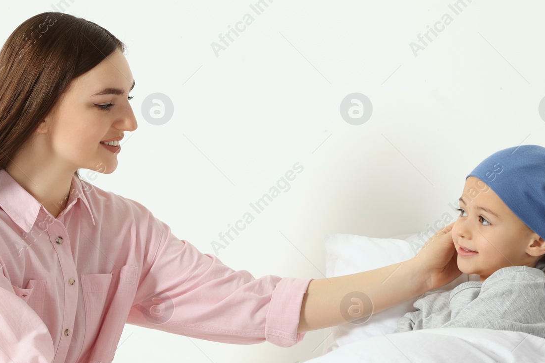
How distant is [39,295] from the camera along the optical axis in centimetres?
121

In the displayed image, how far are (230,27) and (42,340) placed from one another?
3.38 feet

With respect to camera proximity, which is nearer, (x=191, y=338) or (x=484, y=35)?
(x=484, y=35)

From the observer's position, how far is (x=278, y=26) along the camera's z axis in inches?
69.2

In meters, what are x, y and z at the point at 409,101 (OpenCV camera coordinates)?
(0.33, -0.19, 1.64)

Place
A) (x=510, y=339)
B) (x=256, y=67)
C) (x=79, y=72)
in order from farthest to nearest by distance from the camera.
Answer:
(x=256, y=67) → (x=79, y=72) → (x=510, y=339)

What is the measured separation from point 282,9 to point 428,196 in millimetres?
608

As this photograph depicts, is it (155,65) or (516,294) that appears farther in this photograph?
(155,65)

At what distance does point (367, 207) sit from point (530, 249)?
491mm

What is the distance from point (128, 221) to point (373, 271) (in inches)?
20.8

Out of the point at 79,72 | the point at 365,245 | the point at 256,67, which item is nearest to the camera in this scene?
the point at 79,72

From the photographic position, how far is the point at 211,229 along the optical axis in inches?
73.8

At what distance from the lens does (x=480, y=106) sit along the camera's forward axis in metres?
1.57

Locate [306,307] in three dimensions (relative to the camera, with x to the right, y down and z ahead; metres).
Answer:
(0.07, 0.26, 1.40)

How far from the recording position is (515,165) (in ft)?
4.10

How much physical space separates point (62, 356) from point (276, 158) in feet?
2.53

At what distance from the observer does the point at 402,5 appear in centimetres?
163

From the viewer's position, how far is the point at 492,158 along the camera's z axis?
4.23 feet

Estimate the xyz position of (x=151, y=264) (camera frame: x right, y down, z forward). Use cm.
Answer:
(-26, 18, 146)

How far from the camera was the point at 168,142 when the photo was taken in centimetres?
190

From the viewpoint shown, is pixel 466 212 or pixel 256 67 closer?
pixel 466 212

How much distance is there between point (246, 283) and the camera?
1445 mm

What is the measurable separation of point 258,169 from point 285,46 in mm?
329
